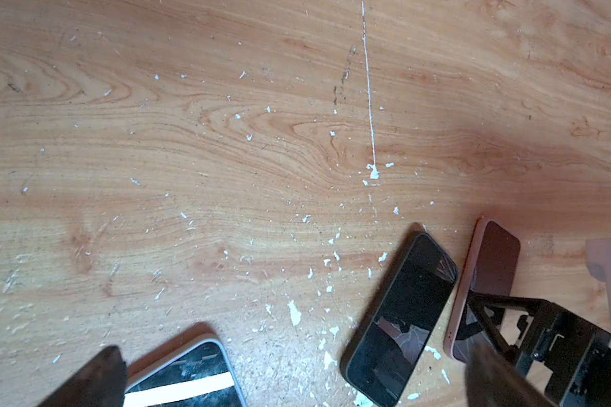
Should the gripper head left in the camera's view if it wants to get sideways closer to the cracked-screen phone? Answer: no
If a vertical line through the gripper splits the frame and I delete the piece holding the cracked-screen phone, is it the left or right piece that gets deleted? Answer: right
